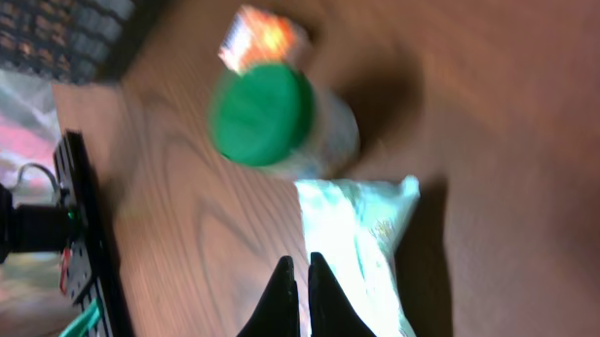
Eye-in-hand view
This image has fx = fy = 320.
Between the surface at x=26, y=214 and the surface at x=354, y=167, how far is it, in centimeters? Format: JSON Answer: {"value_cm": 40.6}
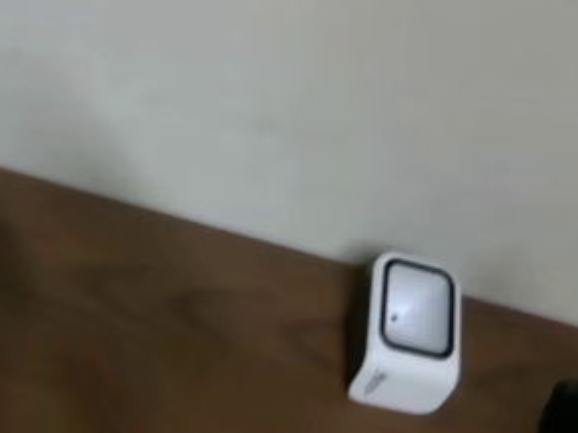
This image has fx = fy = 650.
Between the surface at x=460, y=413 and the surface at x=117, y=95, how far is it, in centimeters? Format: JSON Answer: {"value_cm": 43.8}
